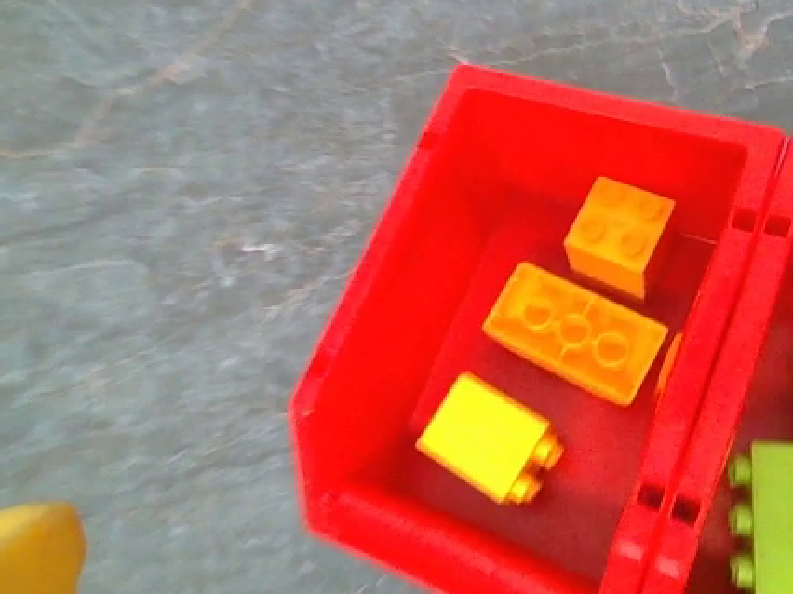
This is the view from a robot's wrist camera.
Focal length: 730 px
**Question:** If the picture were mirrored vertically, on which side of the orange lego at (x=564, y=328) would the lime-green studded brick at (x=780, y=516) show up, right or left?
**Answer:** Right

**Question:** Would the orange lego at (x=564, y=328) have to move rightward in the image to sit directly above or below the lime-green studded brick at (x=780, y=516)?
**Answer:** Yes

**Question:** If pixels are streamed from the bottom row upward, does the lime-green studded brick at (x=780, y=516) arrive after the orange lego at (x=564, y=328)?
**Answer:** No

